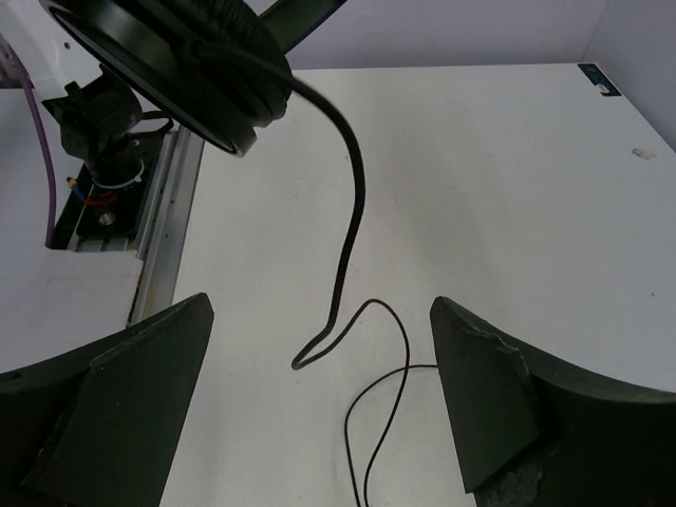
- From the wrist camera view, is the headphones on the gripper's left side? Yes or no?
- Yes
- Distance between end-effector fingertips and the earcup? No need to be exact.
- 92 mm, roughly.
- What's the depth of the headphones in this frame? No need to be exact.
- 104 mm from the camera.
